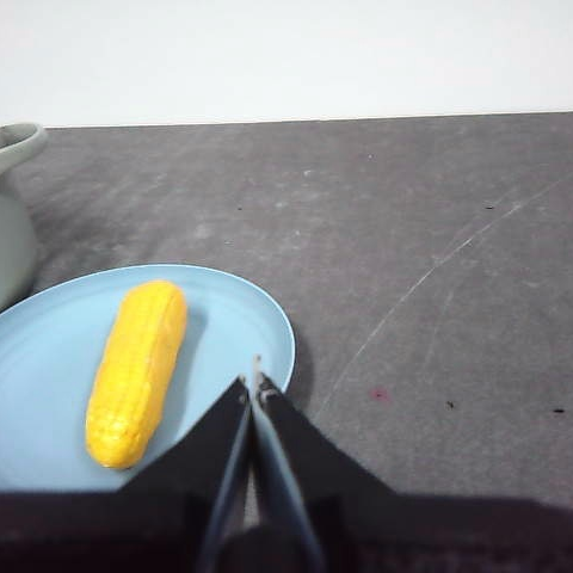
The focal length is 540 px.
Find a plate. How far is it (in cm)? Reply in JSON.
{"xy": [6, 406], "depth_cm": 30.4}
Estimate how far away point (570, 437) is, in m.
0.263
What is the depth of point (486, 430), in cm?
27.0
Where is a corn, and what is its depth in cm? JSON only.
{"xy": [133, 376], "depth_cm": 26.9}
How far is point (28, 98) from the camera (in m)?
0.810
